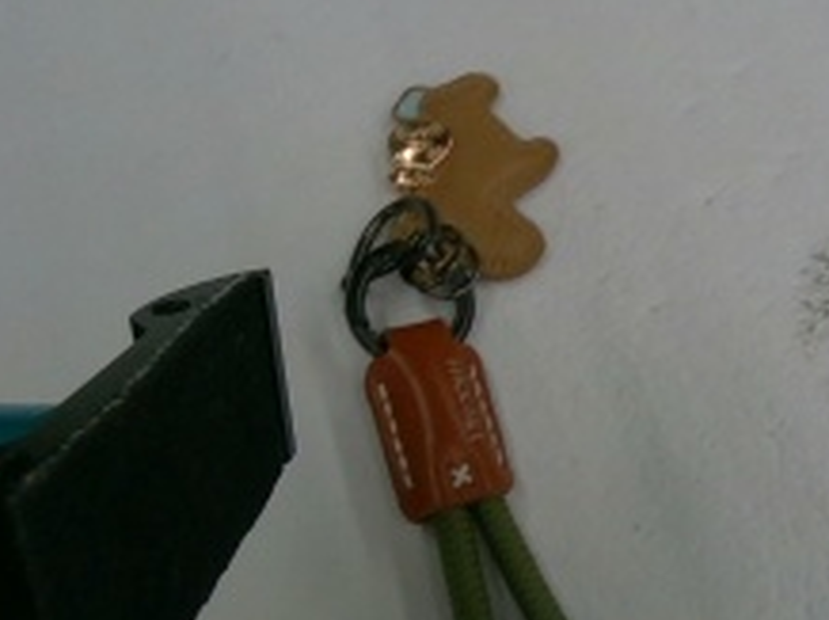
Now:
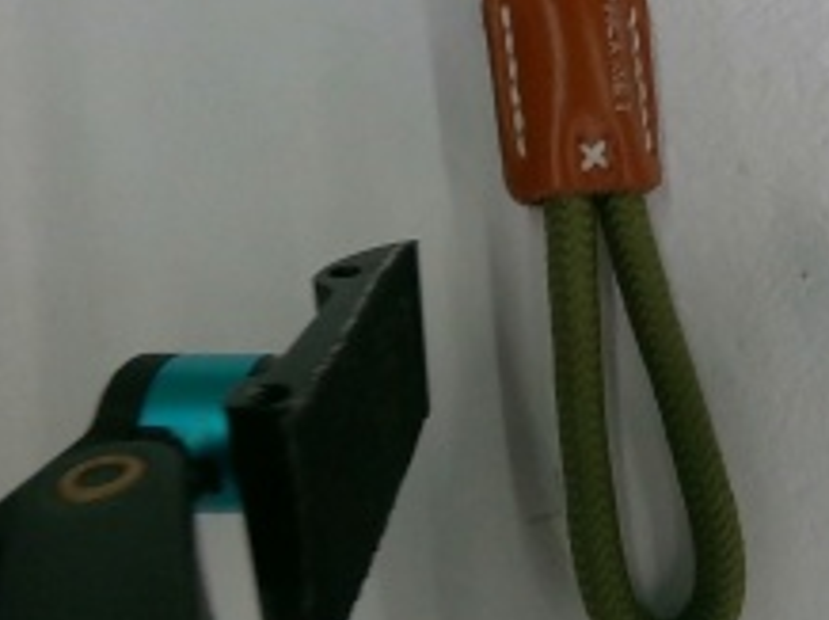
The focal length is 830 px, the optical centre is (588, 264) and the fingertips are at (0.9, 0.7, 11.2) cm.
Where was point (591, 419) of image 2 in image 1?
out of view
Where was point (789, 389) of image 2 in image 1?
out of view
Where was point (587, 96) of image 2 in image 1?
[449, 434]
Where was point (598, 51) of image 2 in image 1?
[452, 401]
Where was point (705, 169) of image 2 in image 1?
[546, 467]
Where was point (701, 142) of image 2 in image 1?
[540, 449]
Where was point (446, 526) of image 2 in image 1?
out of view
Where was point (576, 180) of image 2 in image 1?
[451, 496]
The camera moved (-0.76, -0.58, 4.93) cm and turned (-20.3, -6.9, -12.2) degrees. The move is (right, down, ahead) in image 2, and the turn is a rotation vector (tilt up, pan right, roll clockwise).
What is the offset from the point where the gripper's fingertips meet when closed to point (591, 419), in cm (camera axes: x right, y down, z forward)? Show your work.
Same point in image 1: out of view, so can't triangulate
Depth by eye ≈ 11.9 cm
Right of the camera = (x - centre x) · depth / focal length = (591 - 588) · 11.9 / 830 = 0.0 cm
Down from the camera = (y - centre y) · depth / focal length = (419 - 264) · 11.9 / 830 = 2.2 cm
Offset = (right, down, depth) - fingertips = (0.0, 2.2, 11.9) - (0.9, 0.7, 11.2) = (-0.9, 1.5, 0.7) cm
Between the fingers? maybe
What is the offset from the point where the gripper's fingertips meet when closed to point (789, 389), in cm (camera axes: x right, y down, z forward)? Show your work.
Same point in image 1: out of view, so can't triangulate
Depth by eye ≈ 12.4 cm
Right of the camera = (x - centre x) · depth / focal length = (789 - 588) · 12.4 / 830 = 3.0 cm
Down from the camera = (y - centre y) · depth / focal length = (389 - 264) · 12.4 / 830 = 1.9 cm
Offset = (right, down, depth) - fingertips = (3.0, 1.9, 12.4) - (0.9, 0.7, 11.2) = (2.1, 1.2, 1.2) cm
Between the fingers? maybe
